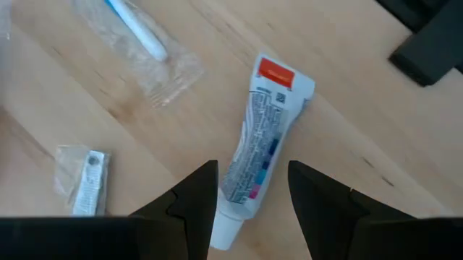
Which way does the small packet located at (86,188) travel if it's shoved outward, away from the photo's middle, right or left?
Left.

Which direction, left or right, do you sweep the small packet located at (86,188) to get it farther from the gripper, as the camera sees it?
Left.

